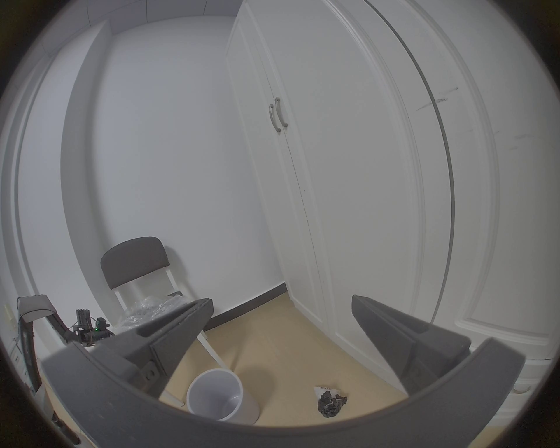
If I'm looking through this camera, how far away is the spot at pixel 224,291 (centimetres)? 98.7 centimetres
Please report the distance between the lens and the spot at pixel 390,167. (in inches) 8.6 inches
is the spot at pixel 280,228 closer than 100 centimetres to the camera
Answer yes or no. Yes
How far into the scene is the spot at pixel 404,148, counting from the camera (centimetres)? 18.5 centimetres
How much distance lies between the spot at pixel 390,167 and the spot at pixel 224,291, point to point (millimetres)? 1127 millimetres
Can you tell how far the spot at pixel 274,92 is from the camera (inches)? 15.9 inches
